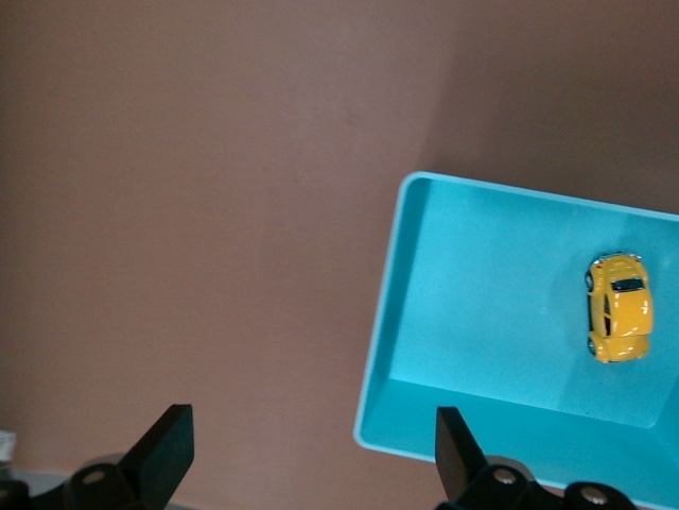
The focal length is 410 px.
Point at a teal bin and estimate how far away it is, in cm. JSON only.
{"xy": [482, 326], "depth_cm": 40.9}
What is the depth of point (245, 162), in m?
0.395
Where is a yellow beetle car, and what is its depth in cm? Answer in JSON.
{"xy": [616, 278], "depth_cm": 34.4}
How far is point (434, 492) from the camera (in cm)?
47.2
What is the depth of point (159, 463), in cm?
12.3
